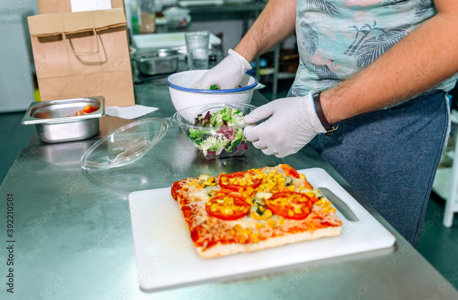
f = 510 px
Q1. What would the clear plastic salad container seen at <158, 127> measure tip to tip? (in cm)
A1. 35.6 cm

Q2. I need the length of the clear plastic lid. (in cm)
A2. 19.5 cm

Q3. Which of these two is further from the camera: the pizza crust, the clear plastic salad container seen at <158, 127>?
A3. The clear plastic salad container

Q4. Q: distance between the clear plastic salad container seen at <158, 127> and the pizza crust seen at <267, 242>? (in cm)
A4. 40.4 cm

